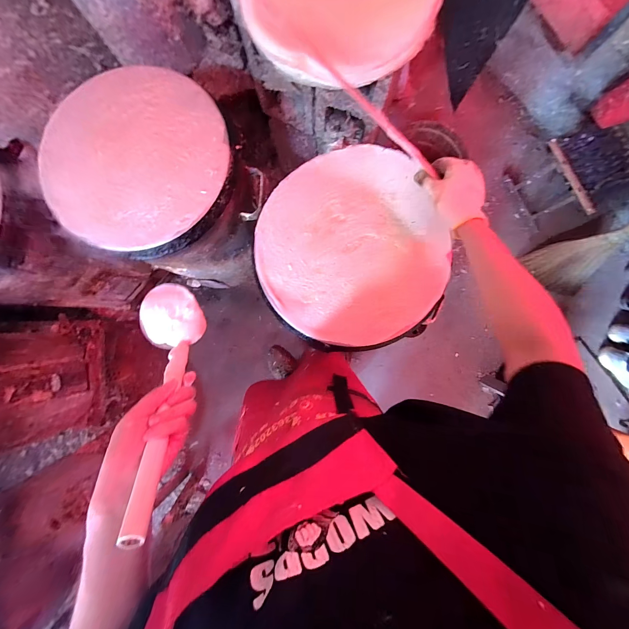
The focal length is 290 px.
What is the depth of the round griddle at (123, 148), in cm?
56.3
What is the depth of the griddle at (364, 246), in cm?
54.1
